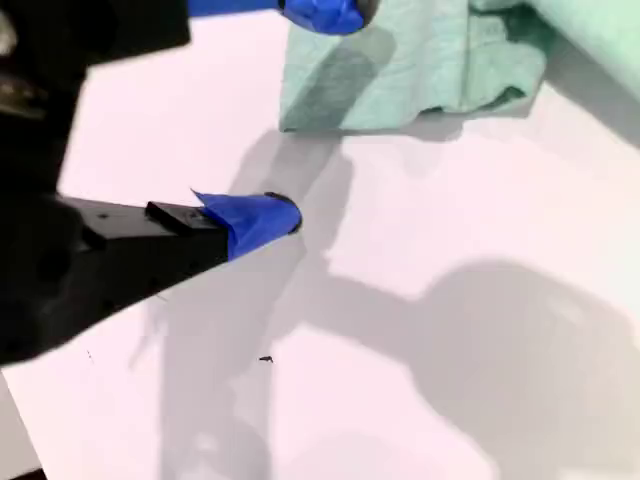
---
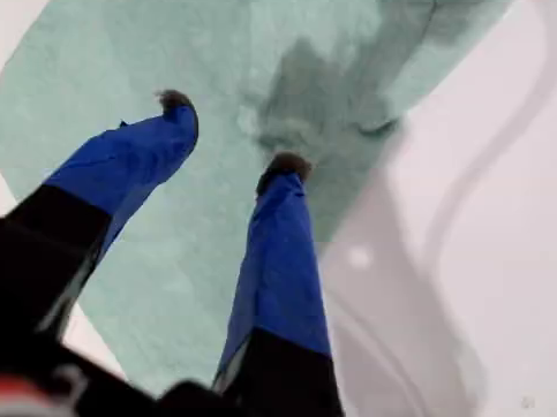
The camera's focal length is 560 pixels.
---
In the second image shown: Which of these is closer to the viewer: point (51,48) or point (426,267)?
Point (426,267)
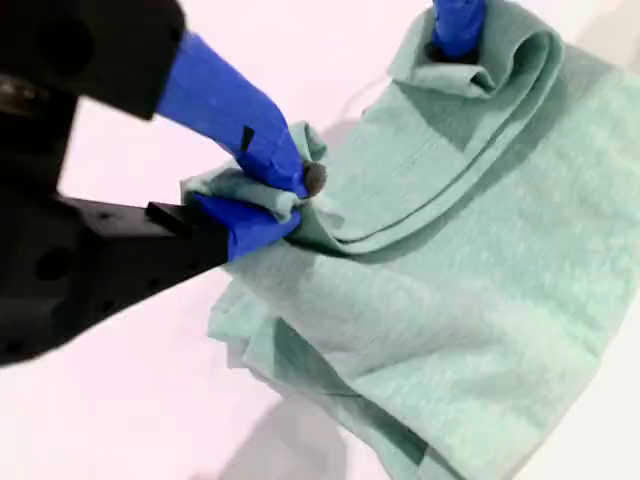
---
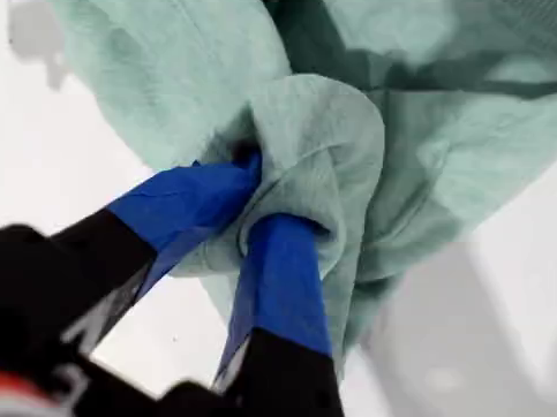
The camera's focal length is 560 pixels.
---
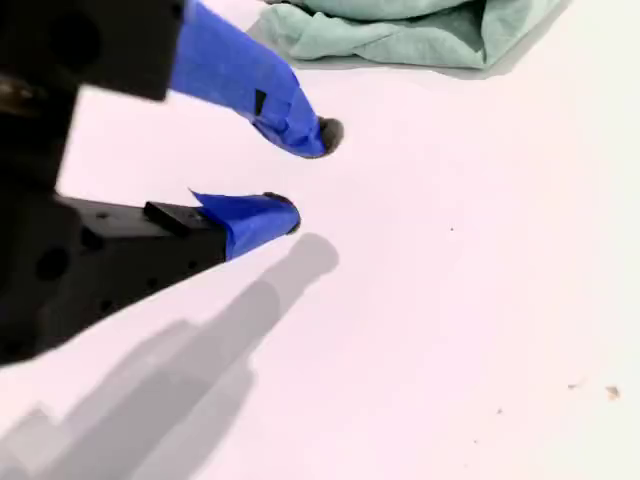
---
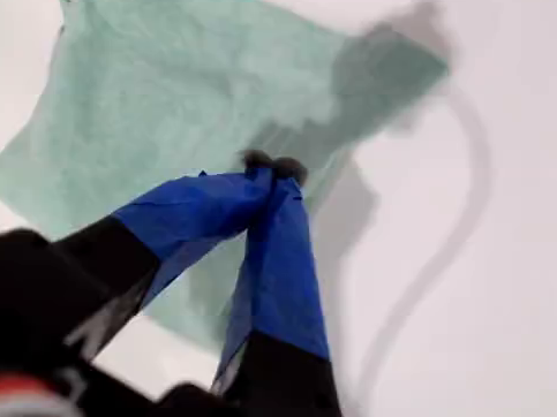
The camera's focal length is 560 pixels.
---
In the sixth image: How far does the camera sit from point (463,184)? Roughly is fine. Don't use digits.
Two hundred seventy-seven millimetres
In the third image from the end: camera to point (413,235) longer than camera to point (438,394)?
No
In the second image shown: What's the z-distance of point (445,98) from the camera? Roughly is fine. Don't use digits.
Two hundred ninety-one millimetres
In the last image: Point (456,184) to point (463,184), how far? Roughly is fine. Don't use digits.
Three millimetres
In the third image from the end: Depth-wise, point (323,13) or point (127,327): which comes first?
Point (323,13)
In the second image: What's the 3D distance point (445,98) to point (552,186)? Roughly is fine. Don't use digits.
Sixty-seven millimetres
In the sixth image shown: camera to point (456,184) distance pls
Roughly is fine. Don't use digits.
Two hundred seventy-eight millimetres
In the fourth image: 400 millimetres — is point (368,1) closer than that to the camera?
Yes
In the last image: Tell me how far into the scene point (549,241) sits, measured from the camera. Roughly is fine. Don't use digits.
Two hundred sixty-six millimetres
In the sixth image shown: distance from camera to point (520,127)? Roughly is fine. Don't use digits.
Two hundred fifty-four millimetres
